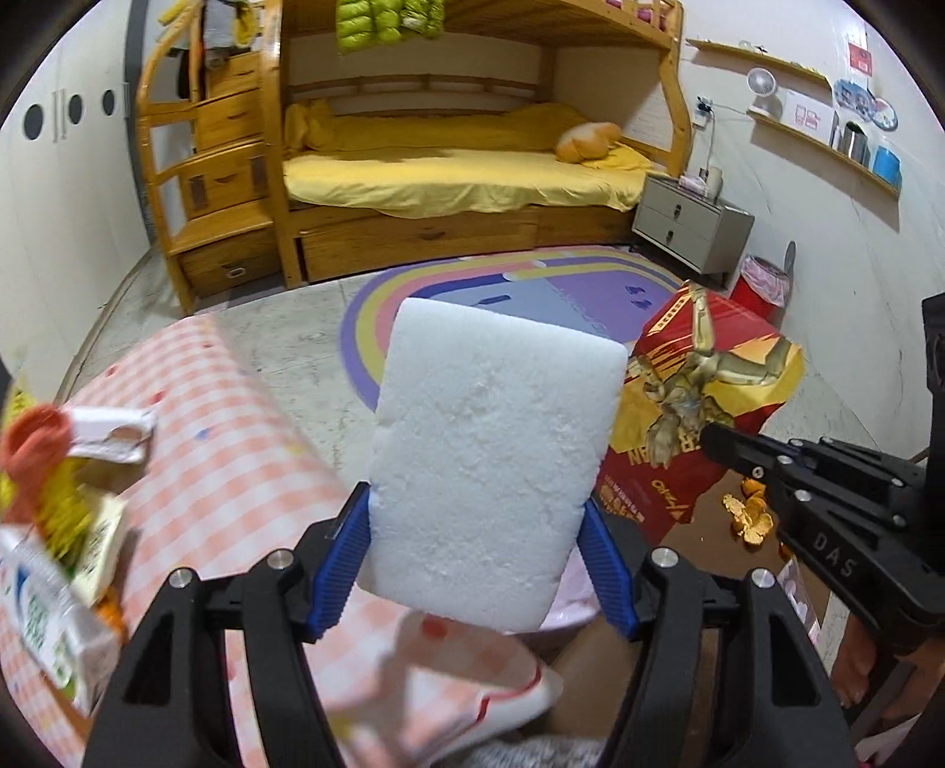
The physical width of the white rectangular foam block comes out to 6.5 cm.
